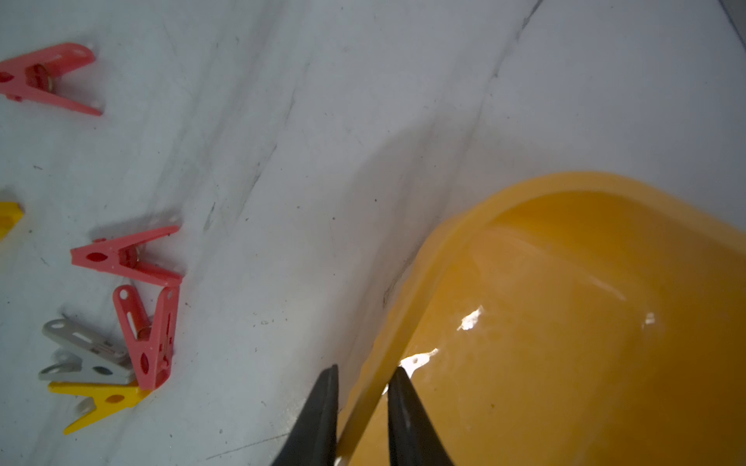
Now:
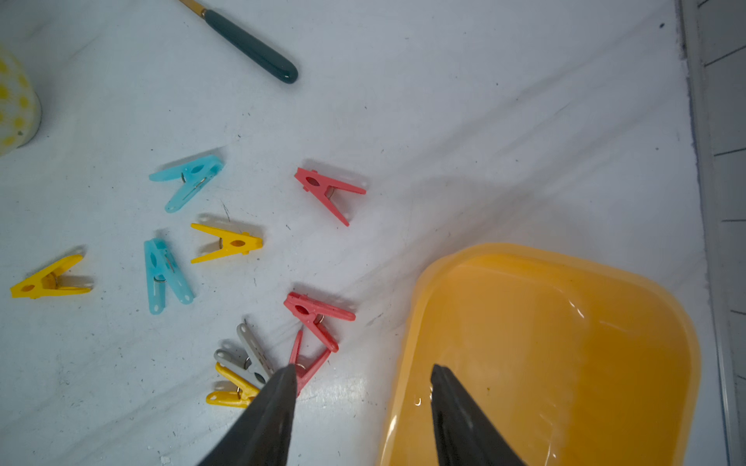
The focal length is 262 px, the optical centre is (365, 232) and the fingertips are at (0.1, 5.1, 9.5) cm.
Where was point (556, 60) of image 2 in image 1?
out of view
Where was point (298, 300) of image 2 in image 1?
[90, 247]
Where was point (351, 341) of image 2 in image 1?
[199, 263]
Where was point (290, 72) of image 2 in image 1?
out of view
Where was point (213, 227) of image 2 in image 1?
out of view
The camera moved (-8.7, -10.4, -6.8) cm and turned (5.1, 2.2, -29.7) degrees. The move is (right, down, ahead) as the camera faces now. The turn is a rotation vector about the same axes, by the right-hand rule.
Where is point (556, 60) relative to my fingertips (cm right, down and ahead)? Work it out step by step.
Same point in image 1: out of view, so can't triangulate
Depth: about 21.0 cm
Right of the camera: about 15.4 cm
Down from the camera: about -12.9 cm
Offset = (right, down, depth) - fingertips = (15.4, -12.9, 21.0) - (0.1, 5.1, 9.5) = (15.3, -18.0, 11.5) cm
If I closed now, would that point be between the fingertips? no
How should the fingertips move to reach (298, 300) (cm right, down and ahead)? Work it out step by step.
Same point in image 1: (90, 247)
Lens distortion: small
With the camera's turn undone = (90, 247) rotated by (-5.1, -2.2, 29.7) degrees = (97, 126)
Parallax in x = 97 - 298 = -201 px
Pixels from centre = 97 - 365 = -268 px
Depth = (focal length * move right - pixels from centre * move ahead) / parallax = (262 * (-8.7) - (-268) * (-6.8)) / (-201) = (-2279.4 - 1822.4) / (-201) = -4101.8 / (-201) = 20.4 cm
Right of the camera: about -5.2 cm
Down from the camera: about 4.9 cm
Offset = (right, down, depth) - fingertips = (-5.2, 4.9, 20.4) - (0.1, 5.1, 9.5) = (-5.3, -0.2, 10.9) cm
If I closed now, would that point be between the fingertips? no
